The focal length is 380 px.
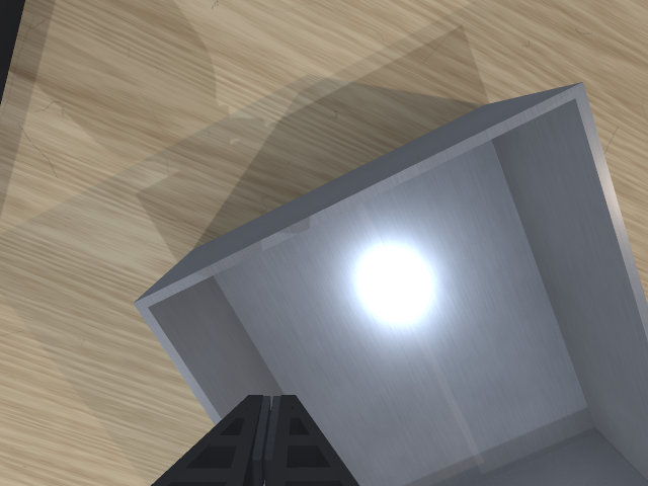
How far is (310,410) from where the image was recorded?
11.03 inches

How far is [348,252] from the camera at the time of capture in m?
0.252

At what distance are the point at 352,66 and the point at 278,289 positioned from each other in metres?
0.146

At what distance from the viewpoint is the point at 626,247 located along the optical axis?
6.65 inches

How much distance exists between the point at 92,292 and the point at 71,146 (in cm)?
9.4

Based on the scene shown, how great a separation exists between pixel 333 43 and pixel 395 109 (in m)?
0.053

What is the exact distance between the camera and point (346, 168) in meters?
0.242

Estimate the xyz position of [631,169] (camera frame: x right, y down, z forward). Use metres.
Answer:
(0.199, -0.047, 0.249)

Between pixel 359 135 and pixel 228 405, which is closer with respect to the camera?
pixel 228 405

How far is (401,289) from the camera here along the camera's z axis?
26.0cm

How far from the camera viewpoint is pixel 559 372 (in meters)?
0.280

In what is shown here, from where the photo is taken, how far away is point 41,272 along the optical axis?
0.250m

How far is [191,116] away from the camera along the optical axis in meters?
0.231

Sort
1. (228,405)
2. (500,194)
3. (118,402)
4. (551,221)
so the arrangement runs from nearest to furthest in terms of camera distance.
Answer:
1. (228,405)
2. (551,221)
3. (500,194)
4. (118,402)

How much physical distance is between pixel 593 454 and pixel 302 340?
0.757 feet

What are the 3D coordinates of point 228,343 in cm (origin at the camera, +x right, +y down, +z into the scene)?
(-5.6, 5.9, 22.7)

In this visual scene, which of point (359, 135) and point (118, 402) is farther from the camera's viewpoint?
point (118, 402)
